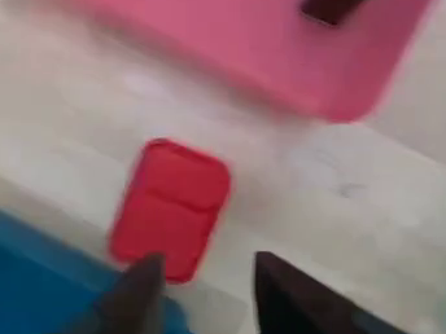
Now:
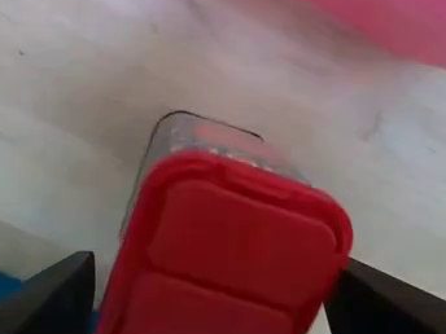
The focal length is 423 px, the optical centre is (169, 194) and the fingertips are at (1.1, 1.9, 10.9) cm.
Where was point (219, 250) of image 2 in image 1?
[170, 180]
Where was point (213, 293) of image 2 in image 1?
[168, 202]
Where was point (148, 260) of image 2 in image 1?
[141, 183]
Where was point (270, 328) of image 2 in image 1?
[194, 222]
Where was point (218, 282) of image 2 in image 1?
[170, 197]
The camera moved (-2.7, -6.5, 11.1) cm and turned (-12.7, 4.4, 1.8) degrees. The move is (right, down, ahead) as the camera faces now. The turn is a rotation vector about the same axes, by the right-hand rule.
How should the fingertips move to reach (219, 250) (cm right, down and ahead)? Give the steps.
Same point in image 1: (170, 180)
Lens distortion: small
Corrected for the turn = (170, 180) rotated by (12.7, -4.4, -1.8) degrees = (135, 84)
Parallax in y = 84 - 250 = -166 px
Pixels from centre = 84 - 194 = -110 px
Depth = (focal length * move down - pixels from centre * move ahead) / parallax = (423 * (-6.5) - (-110) * 11.1) / (-166) = (-2749.5 - (-1221)) / (-166) = -1528.5 / (-166) = 9.2 cm
Right of the camera = (x - centre x) * depth / focal length = (219 - 169) * 9.2 / 423 = 1.1 cm
Down from the camera = (y - centre y) * depth / focal length = (250 - 194) * 9.2 / 423 = 1.2 cm
Offset = (right, down, depth) - fingertips = (1.1, 1.2, 9.2) - (1.1, 1.9, 10.9) = (0.0, -0.7, -1.7) cm
If I closed now, would that point be between the fingertips? maybe
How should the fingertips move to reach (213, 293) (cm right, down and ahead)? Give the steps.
Same point in image 1: (168, 202)
Lens distortion: small
Corrected for the turn = (168, 202) rotated by (12.7, -4.4, -1.8) degrees = (134, 107)
Parallax in y = 107 - 293 = -186 px
Pixels from centre = 107 - 194 = -87 px
Depth = (focal length * move down - pixels from centre * move ahead) / parallax = (423 * (-6.5) - (-87) * 11.1) / (-186) = (-2749.5 - (-965.7)) / (-186) = -1783.8 / (-186) = 9.6 cm
Right of the camera = (x - centre x) * depth / focal length = (213 - 169) * 9.6 / 423 = 1.0 cm
Down from the camera = (y - centre y) * depth / focal length = (293 - 194) * 9.6 / 423 = 2.2 cm
Offset = (right, down, depth) - fingertips = (1.0, 2.2, 9.6) - (1.1, 1.9, 10.9) = (-0.1, 0.3, -1.3) cm
If I closed now, would that point be between the fingertips? yes
